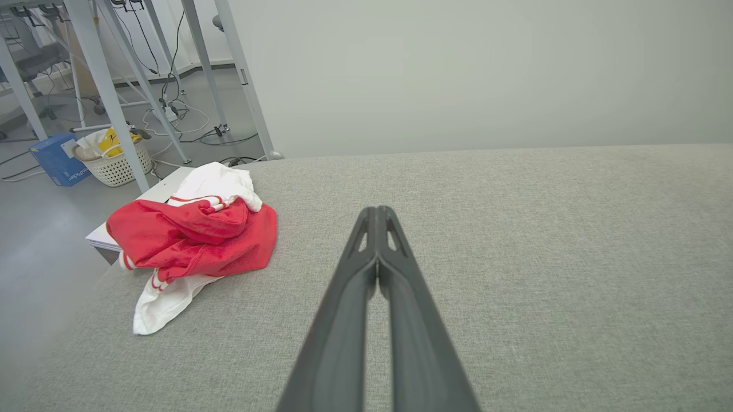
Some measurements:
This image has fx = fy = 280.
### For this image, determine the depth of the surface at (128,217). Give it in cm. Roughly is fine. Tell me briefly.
It's about 26 cm away.

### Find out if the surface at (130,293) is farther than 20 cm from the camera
yes

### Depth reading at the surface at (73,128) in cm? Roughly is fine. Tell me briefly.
176 cm.

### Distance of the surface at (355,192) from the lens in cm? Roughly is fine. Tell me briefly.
37 cm or so.

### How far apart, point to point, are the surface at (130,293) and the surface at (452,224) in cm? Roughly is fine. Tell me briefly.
Just about 35 cm.

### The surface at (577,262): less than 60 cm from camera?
yes

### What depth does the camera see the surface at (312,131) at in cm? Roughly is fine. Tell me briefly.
The camera is 71 cm from the surface at (312,131).

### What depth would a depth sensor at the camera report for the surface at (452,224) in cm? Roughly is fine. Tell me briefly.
31 cm.

